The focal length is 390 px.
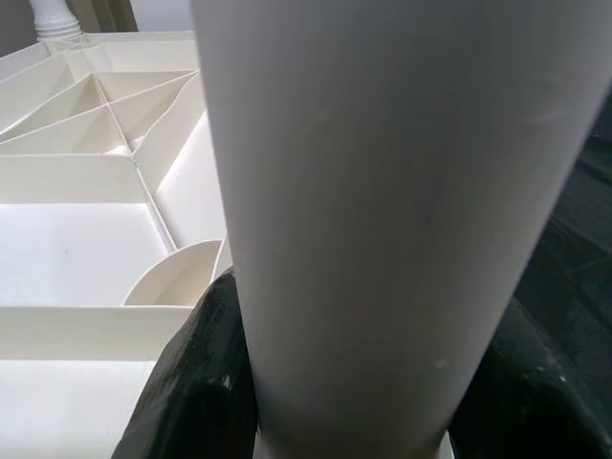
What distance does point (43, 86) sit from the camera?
365 millimetres

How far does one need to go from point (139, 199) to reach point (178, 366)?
7.29 inches

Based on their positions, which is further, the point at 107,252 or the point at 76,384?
the point at 107,252

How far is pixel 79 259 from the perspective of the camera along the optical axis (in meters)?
0.189

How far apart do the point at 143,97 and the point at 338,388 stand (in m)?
0.278

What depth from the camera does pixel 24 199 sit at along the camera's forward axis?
225 millimetres

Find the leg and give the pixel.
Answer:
(373,220)

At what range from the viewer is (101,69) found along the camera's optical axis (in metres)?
0.387

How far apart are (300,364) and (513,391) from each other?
30 mm

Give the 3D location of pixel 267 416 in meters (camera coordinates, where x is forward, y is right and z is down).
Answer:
(0.064, -0.006, 0.032)

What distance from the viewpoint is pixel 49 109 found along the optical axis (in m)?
0.313

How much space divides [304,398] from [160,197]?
0.185m

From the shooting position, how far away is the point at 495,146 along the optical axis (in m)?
0.044

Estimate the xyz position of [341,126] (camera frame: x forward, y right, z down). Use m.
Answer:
(0.044, 0.004, -0.011)

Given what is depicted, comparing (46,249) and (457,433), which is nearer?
(457,433)

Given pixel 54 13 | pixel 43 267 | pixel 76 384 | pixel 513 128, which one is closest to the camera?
pixel 513 128

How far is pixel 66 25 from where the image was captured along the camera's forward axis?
42.0 cm

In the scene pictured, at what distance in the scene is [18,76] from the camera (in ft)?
1.198
